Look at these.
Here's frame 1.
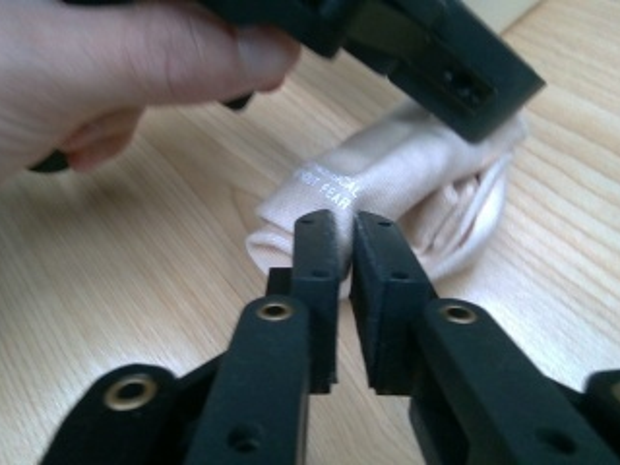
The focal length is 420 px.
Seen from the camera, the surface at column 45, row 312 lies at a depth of 14 cm.
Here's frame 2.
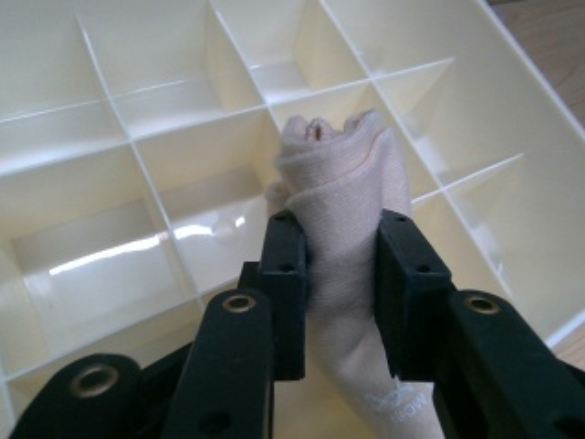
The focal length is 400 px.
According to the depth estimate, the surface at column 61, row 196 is 15 cm from the camera.
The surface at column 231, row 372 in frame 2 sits 6 cm from the camera.
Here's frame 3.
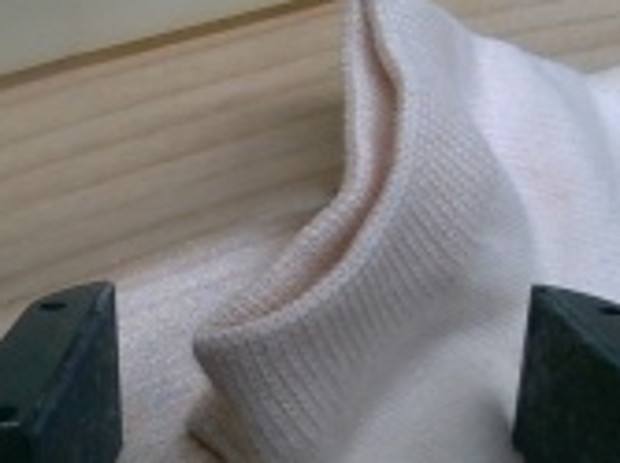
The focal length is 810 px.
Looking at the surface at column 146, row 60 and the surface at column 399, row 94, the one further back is the surface at column 146, row 60.
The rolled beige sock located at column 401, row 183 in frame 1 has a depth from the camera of 10 cm.
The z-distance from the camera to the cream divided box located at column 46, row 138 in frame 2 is 19 cm.
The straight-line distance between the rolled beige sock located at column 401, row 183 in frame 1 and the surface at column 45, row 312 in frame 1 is 13 cm.
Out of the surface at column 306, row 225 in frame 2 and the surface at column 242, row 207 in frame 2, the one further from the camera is the surface at column 242, row 207 in frame 2.
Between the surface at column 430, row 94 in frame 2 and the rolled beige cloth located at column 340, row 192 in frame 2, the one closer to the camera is the rolled beige cloth located at column 340, row 192 in frame 2.
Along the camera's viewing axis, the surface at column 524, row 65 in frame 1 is 10 cm out.
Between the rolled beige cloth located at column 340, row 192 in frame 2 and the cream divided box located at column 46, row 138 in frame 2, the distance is 16 cm.
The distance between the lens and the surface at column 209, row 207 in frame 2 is 19 cm.
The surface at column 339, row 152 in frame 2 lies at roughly 9 cm from the camera.
